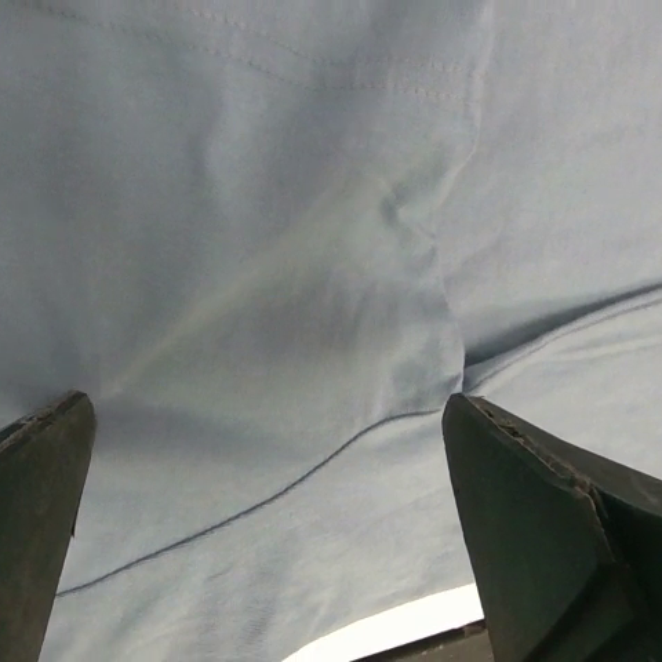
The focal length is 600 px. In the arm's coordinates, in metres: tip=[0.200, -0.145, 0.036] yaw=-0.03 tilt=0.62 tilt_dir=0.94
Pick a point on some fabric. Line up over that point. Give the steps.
Fabric: pixel (265, 217)
Spot straight below the gripper: (243, 366)
Gap right in the image ≈ 0.007 m
Gap up in the image ≈ 0.042 m
Image right, in the arm's axes = (cos(yaw), sin(yaw)) = (cos(-0.03), sin(-0.03)) = (1.000, -0.030)
Image up, in the arm's axes = (-sin(yaw), cos(yaw)) = (0.030, 1.000)
Move = gap right × image right + gap up × image up = 0.007 × (1.000, -0.030) + 0.042 × (0.030, 1.000) = (0.008, 0.042) m
Target = tip + move = (0.200, -0.145) + (0.008, 0.042) = (0.208, -0.103) m
Length of the move = √(0.008² + 0.042²) = 0.043 m
Already lined up (within 0.02 m)? 0.043 ≥ 0.02, so no
